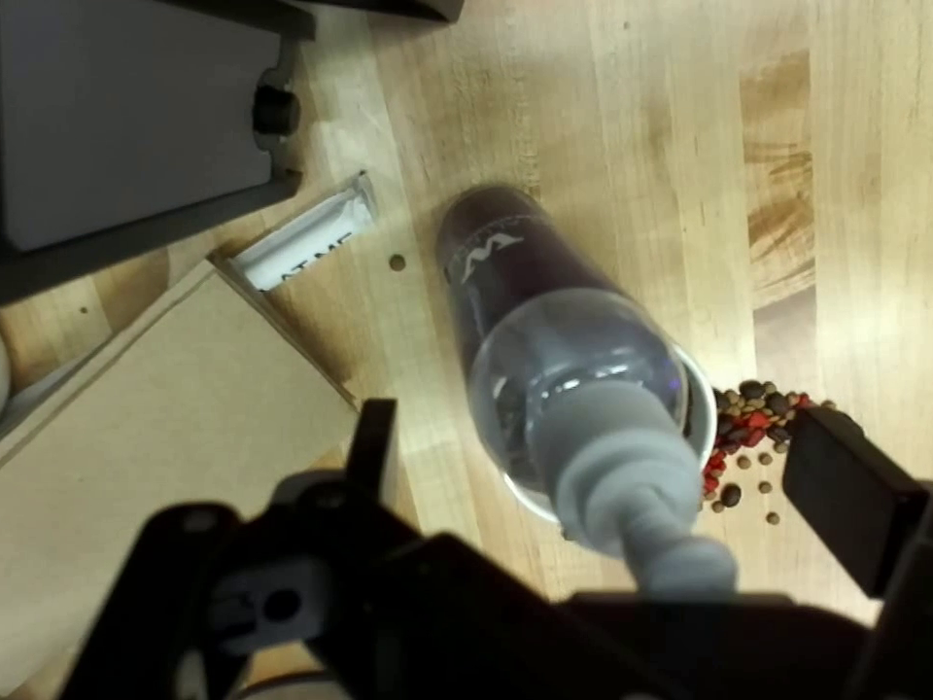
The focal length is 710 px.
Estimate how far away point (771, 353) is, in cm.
30.7
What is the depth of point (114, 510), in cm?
29.2
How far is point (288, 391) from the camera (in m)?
0.276
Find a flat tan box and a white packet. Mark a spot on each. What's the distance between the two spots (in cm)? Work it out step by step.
Flat tan box: pixel (132, 466), depth ≈ 28.5 cm
White packet: pixel (309, 236), depth ≈ 27.4 cm
Offset in the image plane ≈ 11.6 cm
Depth offset = 28.5 − 27.4 = 1.1 cm
Straight-line distance = √(offset in the image plane² + depth offset²) = √(11.6² + 1.1²) = 11.7 cm
